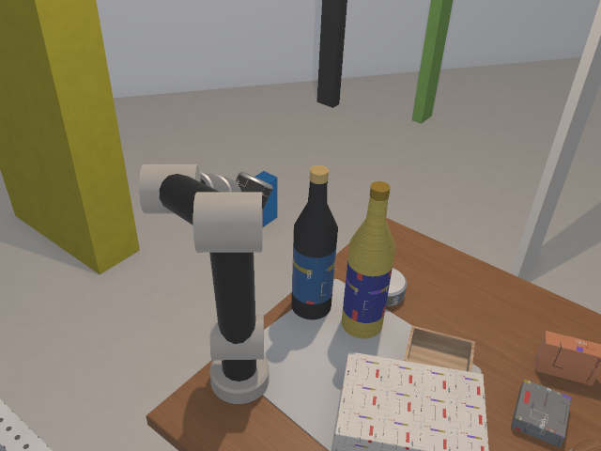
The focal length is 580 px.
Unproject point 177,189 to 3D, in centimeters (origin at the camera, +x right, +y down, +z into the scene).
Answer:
(-16.6, -4.9, 78.3)

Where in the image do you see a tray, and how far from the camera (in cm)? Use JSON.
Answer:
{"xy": [439, 349], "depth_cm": 102.6}

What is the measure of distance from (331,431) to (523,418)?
11.60 inches

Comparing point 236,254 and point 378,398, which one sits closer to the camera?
point 236,254

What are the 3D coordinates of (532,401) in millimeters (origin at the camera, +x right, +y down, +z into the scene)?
(367, 278, 919)

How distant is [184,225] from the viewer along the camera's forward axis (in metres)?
2.68

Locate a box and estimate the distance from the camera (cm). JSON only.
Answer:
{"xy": [568, 358], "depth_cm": 96.2}

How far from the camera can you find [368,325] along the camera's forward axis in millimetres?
1025

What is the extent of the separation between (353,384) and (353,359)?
1.95 inches

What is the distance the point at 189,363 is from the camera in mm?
2047

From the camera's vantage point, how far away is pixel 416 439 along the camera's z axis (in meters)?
0.82

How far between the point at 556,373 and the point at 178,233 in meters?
1.93

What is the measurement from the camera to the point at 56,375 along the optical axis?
1.99 metres

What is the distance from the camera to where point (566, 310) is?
1122 millimetres

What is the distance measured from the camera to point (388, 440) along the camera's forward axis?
818mm

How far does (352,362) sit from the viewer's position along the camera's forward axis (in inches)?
36.51

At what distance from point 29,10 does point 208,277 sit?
1160 millimetres

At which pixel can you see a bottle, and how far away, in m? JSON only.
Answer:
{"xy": [314, 251], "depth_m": 0.979}

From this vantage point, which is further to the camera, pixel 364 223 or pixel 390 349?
pixel 390 349
